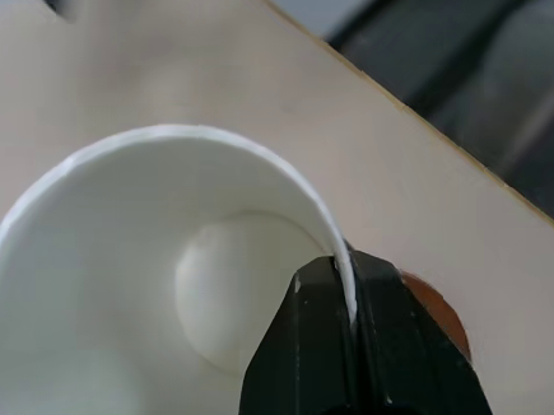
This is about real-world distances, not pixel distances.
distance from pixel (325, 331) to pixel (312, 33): 30.0 cm
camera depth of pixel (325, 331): 6.8 cm
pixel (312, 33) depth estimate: 33.6 cm
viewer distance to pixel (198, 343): 14.2 cm
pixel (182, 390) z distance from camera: 12.9 cm
